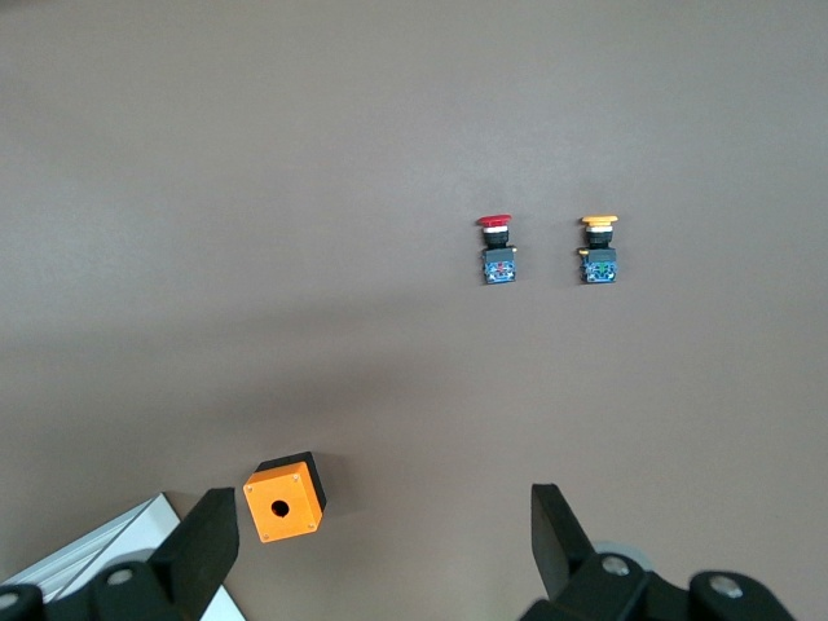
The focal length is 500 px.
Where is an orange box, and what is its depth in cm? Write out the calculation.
Position in the image: (283, 498)
Edge pixels: (249, 510), (322, 490)
Size in the image = sqrt((322 - 249)**2 + (510 - 490)**2) = 76 px
Actual size ~ 8.8 cm
Depth = focal length * actual size / size in the image = 500 * 8.8 / 76 = 57.9 cm
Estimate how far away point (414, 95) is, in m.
0.574
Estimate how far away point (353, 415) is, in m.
0.638
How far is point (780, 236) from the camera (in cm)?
58.7
